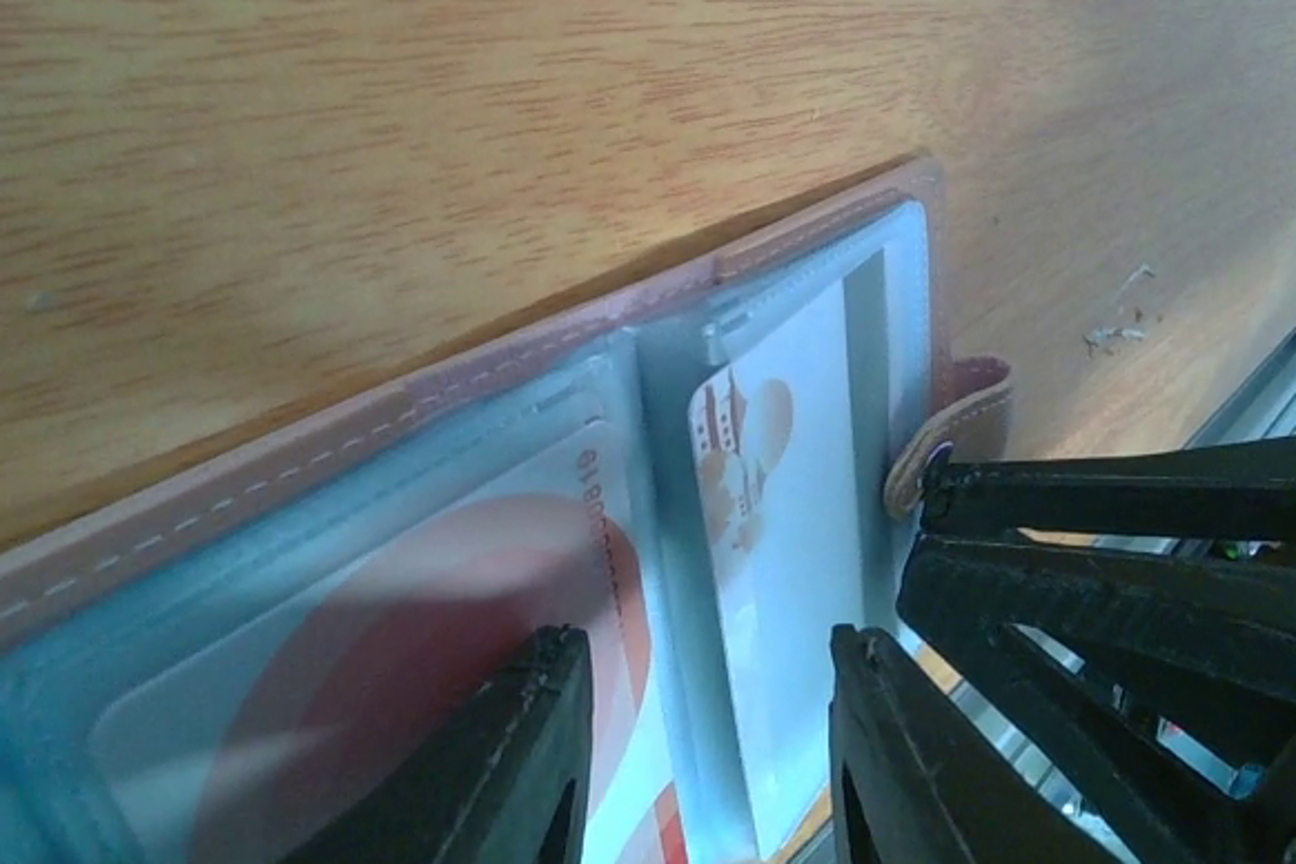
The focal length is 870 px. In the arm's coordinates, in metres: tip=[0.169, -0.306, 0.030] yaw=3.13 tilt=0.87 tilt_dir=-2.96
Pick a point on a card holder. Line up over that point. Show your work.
Card holder: pixel (230, 646)
Going straight down, the gripper lands at: (622, 625)
Error right in the picture ≈ -0.042 m
Error up in the picture ≈ 0.019 m (measured parallel to the ground, though from here the point appears below the landing spot)
Picture right, in the arm's axes = (cos(yaw), sin(yaw)) = (cos(3.13), sin(3.13)) = (-1.000, 0.012)
Picture up, in the arm's axes = (-sin(yaw), cos(yaw)) = (-0.012, -1.000)
Move = error right × picture right + error up × picture up = -0.042 × (-1.000, 0.012) + 0.019 × (-0.012, -1.000) = (0.042, -0.020) m
Target = tip + move = (0.169, -0.306) + (0.042, -0.020) = (0.211, -0.326) m
Distance to move = √(0.042² + (-0.020)²) = 0.047 m
Already lined up (within 0.02 m)? 0.047 ≥ 0.02, so no
